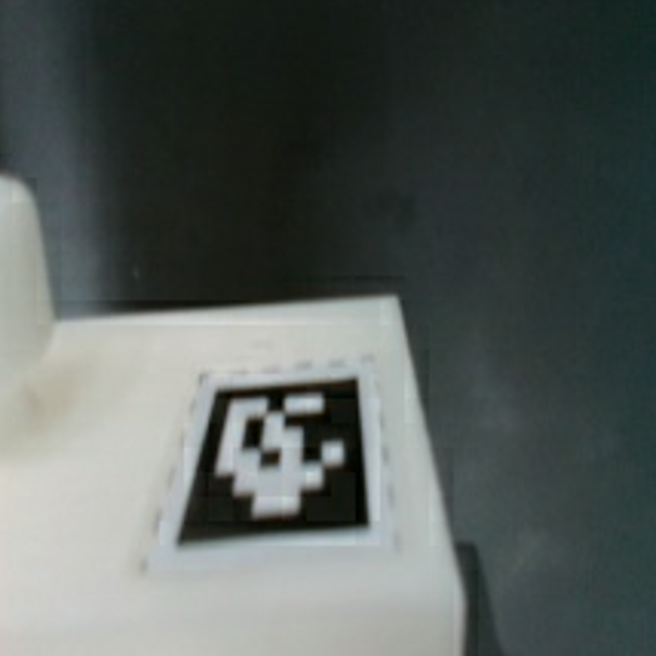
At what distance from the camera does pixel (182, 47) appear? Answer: Depth: 13.0 cm.
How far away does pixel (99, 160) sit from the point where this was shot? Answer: It's 13.7 cm away.
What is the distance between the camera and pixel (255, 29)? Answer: Pixel (255, 29) sits about 12.9 cm away.
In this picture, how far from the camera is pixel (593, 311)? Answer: Close to 14.3 cm.
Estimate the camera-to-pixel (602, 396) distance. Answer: Roughly 14.8 cm.
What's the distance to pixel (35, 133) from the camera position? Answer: That's 13.5 cm.
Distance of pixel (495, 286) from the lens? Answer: I'd estimate 14.2 cm.
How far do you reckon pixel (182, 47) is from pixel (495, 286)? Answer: It's about 9.6 cm.
